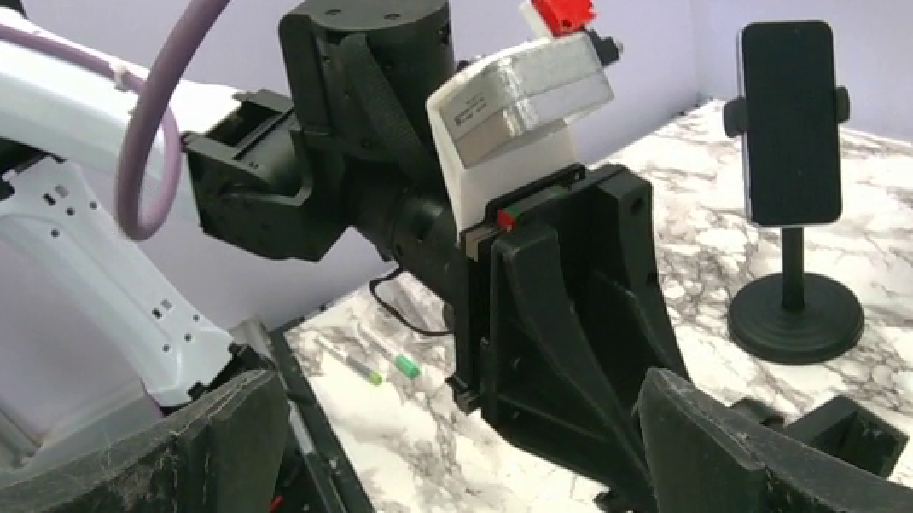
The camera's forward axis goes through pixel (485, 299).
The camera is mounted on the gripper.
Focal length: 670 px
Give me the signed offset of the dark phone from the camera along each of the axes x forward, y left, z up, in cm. 46.9, -21.5, 17.2
